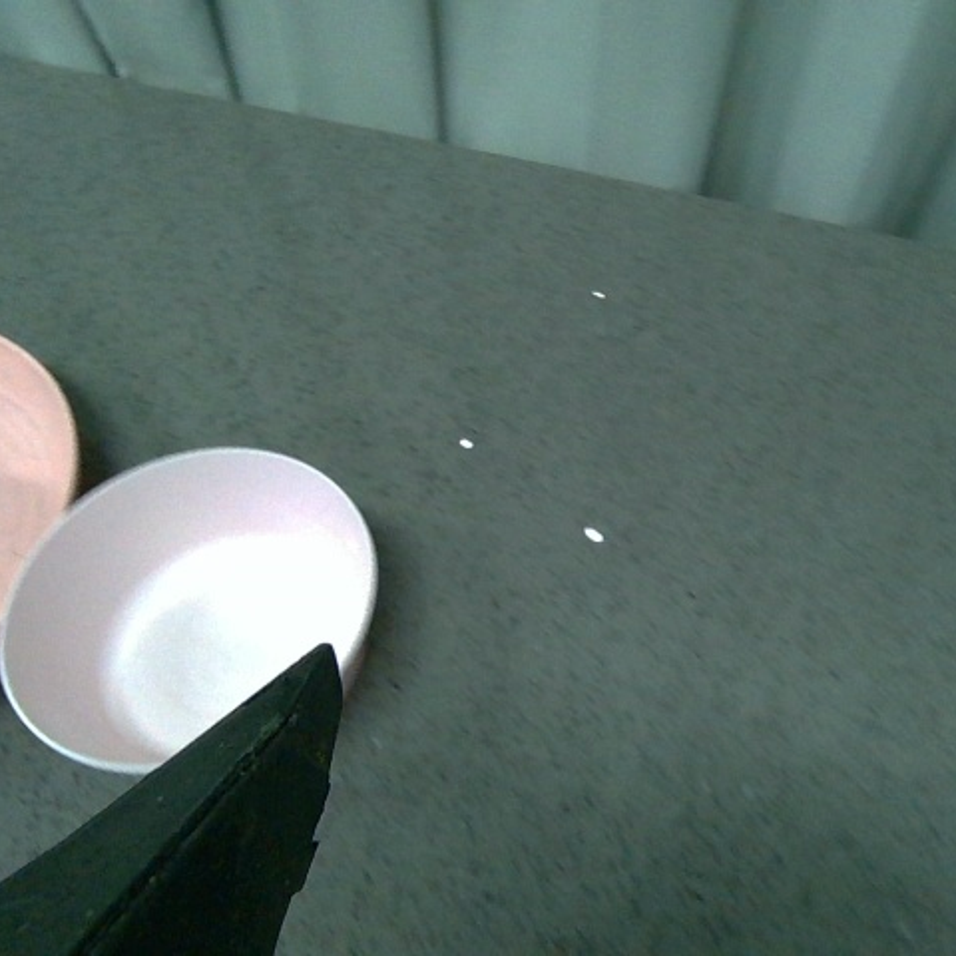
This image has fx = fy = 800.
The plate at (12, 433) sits 369mm from the gripper's fingertips.
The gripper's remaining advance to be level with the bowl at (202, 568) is 180mm.
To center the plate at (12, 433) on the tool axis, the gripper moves 266mm left and 86mm down.
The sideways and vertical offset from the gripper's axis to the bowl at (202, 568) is 162mm left and 116mm down.
